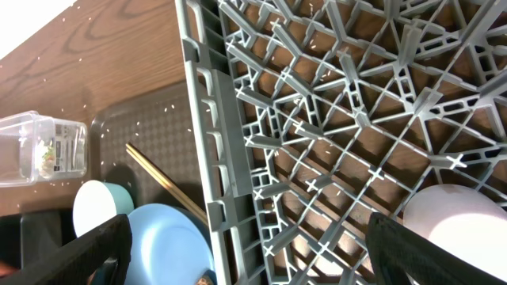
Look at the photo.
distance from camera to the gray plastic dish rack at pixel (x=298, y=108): 31.3 centimeters
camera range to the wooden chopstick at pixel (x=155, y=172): 42.9 centimeters
